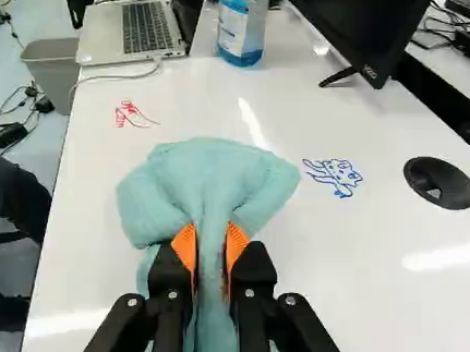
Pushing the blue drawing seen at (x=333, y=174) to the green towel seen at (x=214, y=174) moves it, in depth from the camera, closer
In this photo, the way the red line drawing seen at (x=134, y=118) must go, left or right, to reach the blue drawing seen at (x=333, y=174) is right.
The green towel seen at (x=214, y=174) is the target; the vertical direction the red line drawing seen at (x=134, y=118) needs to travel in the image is down.
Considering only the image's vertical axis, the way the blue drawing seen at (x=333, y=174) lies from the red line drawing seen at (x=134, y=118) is down.
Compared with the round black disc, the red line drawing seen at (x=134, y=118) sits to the left in the photo.
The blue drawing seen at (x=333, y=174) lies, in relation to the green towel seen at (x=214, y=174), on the right side of it in the image.
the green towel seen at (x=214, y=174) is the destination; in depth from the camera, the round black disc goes closer
